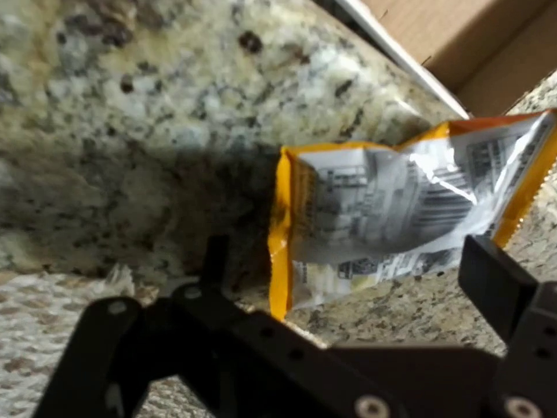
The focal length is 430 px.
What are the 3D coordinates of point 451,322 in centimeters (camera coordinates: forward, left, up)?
(24.4, -9.8, -6.5)

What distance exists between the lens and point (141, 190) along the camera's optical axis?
146 millimetres

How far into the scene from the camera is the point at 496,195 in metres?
0.160

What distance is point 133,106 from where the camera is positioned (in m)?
0.127

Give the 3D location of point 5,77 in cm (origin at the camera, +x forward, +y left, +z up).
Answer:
(11.4, 7.4, 3.6)

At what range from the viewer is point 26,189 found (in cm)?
13.7

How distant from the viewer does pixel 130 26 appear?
113 mm

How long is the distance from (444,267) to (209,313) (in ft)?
0.406

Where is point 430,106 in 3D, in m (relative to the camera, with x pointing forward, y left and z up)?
(0.154, -0.055, 0.037)

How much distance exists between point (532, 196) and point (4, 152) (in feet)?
0.608

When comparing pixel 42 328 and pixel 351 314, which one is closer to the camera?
pixel 42 328

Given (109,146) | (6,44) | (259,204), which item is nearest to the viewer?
(6,44)

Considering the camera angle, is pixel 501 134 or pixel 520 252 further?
pixel 520 252

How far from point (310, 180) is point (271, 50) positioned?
0.137 ft

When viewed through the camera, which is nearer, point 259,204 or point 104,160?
point 104,160

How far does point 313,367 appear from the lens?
0.264 ft

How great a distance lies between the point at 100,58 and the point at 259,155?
57 millimetres

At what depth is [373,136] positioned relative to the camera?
151mm

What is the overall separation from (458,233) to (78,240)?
0.143 m

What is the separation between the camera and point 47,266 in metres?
0.160

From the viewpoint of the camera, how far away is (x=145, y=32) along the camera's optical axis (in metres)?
0.115

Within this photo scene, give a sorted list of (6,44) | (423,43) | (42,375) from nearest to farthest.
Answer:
(6,44), (42,375), (423,43)

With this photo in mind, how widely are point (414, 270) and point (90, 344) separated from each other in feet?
0.425
